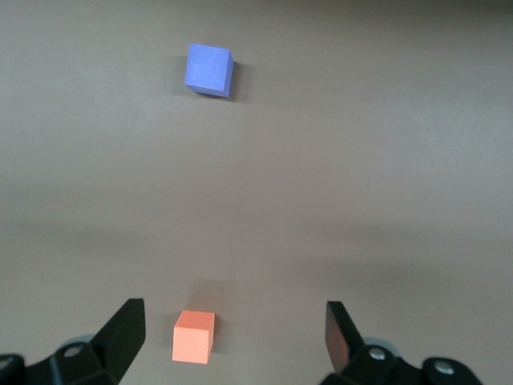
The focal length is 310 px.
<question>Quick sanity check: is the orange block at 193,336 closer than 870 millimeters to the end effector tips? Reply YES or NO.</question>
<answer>YES</answer>
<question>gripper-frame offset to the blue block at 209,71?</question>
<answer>left 59 millimeters, up 205 millimeters, forward 321 millimeters</answer>
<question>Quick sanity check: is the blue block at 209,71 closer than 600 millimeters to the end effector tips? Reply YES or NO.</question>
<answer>YES</answer>
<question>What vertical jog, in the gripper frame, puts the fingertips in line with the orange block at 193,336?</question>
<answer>down 223 millimeters</answer>
